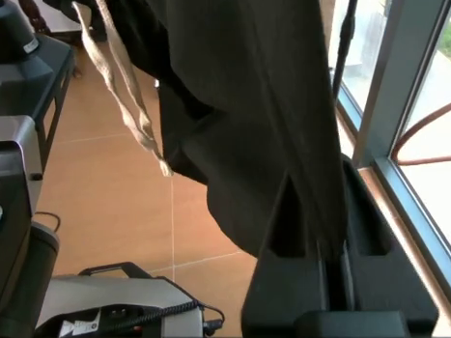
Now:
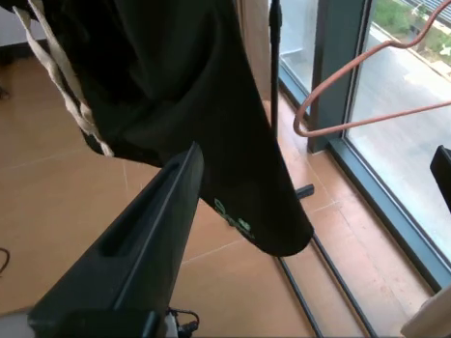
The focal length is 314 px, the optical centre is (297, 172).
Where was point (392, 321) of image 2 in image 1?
out of view
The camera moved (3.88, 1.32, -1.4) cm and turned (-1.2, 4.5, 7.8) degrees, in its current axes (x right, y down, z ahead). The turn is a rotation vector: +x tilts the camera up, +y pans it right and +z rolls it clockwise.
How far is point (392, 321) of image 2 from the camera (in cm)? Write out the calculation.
Match in image 1: out of view, so can't triangulate
Depth by eye ≈ 112.9 cm
